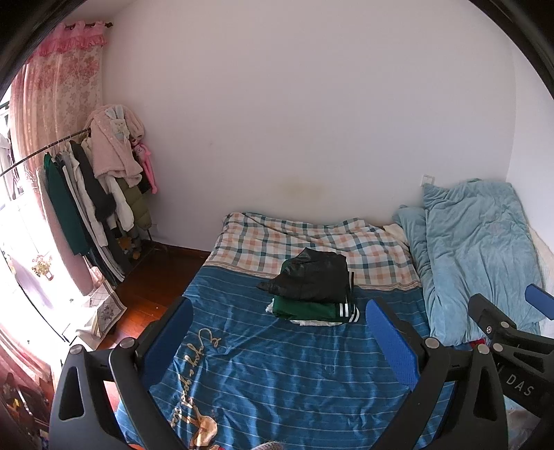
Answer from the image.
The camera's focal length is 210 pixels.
### Is the bed near (298, 374) further away from the camera than the spot at pixel (275, 202)?
No.

### Is the spot at pixel (279, 122) further away from the camera than the spot at pixel (307, 250)?
Yes.

### Is the spot at pixel (185, 175) further away from the camera than the spot at pixel (336, 68)?
Yes.

### Is the spot at pixel (265, 293) further away from the camera than the spot at pixel (210, 175)?
No.

### How much distance lies between the spot at pixel (279, 122) and the bed near (298, 374), point to point?
Around 111.0 centimetres.

### Could you tell me how far apart the spot at pixel (265, 293) and the spot at pixel (210, 175) really are?
Just about 82.4 centimetres.

